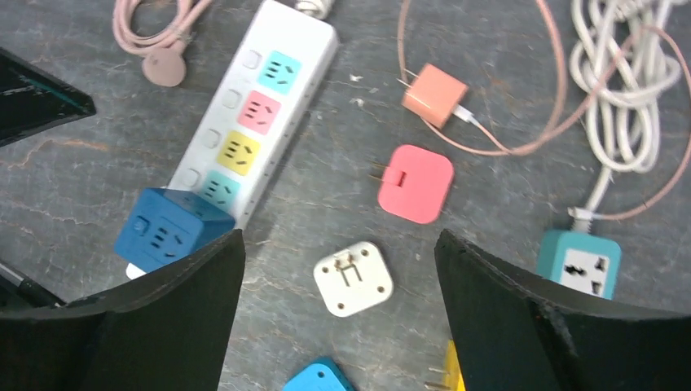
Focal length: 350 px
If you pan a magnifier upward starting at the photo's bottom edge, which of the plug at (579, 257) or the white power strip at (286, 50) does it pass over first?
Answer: the plug
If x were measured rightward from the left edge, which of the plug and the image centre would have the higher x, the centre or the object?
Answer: the object
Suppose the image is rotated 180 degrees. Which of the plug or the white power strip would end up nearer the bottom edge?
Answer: the white power strip
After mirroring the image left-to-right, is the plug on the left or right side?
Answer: left
